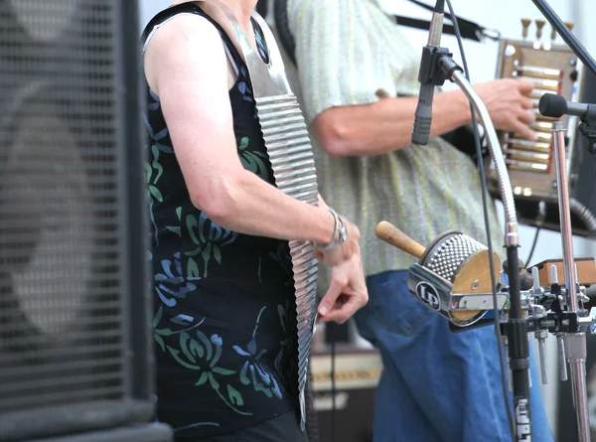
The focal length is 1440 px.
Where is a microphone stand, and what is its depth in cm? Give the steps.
Pixel: (516, 321)
Opposite edges: (447, 50), (530, 437)
Size in pixels = √((530 − 447)² + (437 − 50)²) = 396 px
Actual size ≈ 65.4 cm
Depth = focal length × actual size / size in pixels = 1440 × 65.4 / 396 = 237.8 cm
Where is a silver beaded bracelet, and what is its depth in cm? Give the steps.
Pixel: (336, 233)
Opposite edges: (330, 249), (341, 217)
Size in pixels = √((341 − 330)² + (249 − 217)²) = 34 px
Actual size ≈ 6.1 cm
Depth = focal length × actual size / size in pixels = 1440 × 6.1 / 34 = 258.4 cm
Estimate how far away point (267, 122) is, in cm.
253.7
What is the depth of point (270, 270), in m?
2.58
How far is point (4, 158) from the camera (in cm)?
178.1
